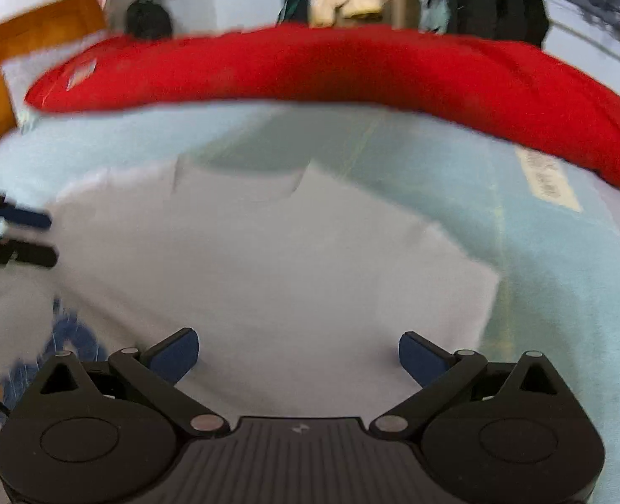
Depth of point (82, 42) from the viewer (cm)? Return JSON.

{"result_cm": 96.6}

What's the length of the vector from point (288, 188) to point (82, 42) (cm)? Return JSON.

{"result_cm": 164.3}

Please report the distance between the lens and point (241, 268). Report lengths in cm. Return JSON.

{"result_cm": 21.6}

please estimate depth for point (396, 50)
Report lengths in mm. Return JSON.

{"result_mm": 389}

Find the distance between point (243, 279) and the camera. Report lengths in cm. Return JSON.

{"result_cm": 20.9}

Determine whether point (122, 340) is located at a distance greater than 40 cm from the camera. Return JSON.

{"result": false}

